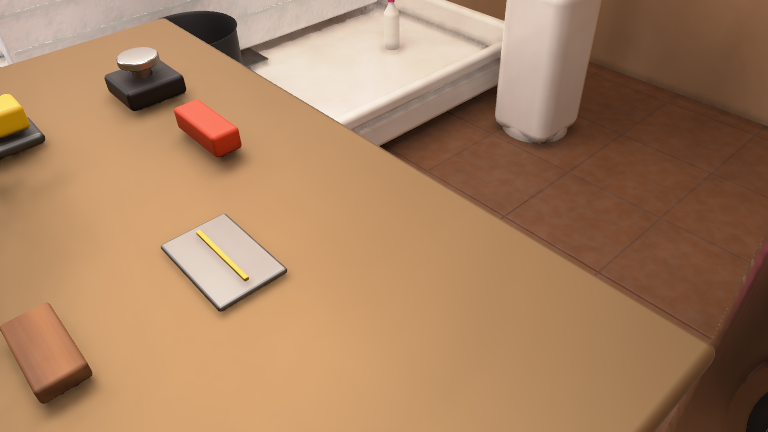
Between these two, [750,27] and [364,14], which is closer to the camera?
[750,27]

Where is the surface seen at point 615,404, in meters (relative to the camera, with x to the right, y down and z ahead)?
(0.211, 0.172, 0.552)

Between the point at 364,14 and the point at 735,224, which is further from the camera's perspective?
the point at 364,14

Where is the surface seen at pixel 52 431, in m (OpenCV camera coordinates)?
(-0.299, 0.194, 0.546)

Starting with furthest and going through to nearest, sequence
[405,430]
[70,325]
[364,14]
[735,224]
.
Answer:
[364,14] → [735,224] → [70,325] → [405,430]

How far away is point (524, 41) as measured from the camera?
2136 millimetres

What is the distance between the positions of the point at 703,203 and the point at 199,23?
1.906m

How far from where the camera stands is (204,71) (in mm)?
1087

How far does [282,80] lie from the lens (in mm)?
2423

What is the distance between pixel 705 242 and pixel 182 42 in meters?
1.631

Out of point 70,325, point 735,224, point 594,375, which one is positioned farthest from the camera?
point 735,224

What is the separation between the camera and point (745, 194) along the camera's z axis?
2.079 metres

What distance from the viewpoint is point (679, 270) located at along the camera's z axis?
71.31 inches

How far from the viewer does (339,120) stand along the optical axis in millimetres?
2063

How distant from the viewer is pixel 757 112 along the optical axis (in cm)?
240.9

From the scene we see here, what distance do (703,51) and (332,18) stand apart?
1628 millimetres

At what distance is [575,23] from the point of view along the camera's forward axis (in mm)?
2044

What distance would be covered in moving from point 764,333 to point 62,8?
2158 millimetres

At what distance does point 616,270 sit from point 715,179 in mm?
650

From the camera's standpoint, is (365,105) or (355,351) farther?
(365,105)

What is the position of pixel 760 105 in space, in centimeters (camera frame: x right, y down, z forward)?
(148.5, -43.6, 238.8)

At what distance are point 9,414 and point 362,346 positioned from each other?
0.333 meters

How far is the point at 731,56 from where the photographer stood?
238.7cm
